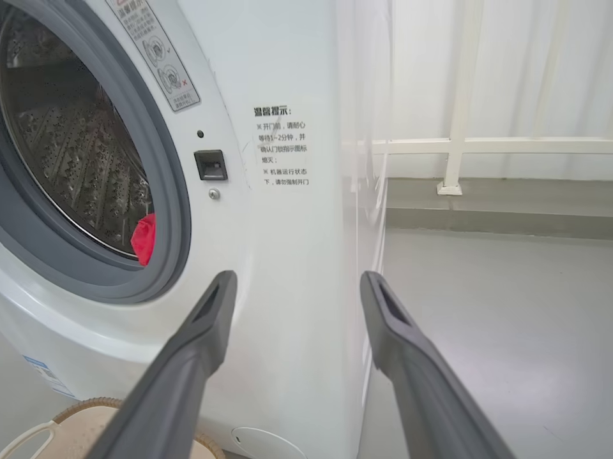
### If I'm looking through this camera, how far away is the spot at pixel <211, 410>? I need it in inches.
14.8 in.

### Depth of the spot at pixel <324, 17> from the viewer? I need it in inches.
5.5 in.

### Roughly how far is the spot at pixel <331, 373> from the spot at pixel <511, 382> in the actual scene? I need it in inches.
17.2 in.

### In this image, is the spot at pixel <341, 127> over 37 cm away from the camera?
Nope.

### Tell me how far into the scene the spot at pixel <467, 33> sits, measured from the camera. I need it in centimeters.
76.0 cm.

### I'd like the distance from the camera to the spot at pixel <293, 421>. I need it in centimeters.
33.1 cm.

